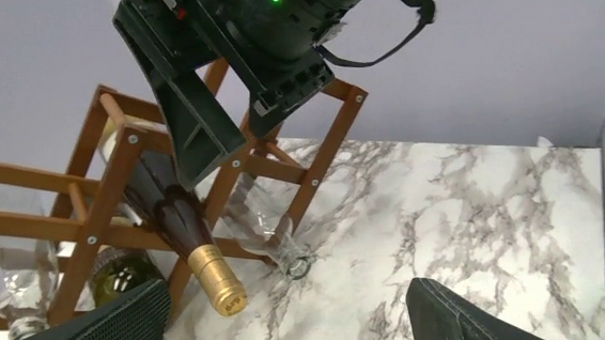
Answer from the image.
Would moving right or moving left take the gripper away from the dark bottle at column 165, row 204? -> right
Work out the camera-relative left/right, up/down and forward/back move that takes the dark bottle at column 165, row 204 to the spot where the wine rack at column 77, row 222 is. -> left: 3.0 inches / down: 0.7 inches / back: 0.7 inches
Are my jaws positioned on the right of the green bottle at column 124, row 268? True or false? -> true
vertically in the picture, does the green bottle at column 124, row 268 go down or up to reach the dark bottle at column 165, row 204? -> up
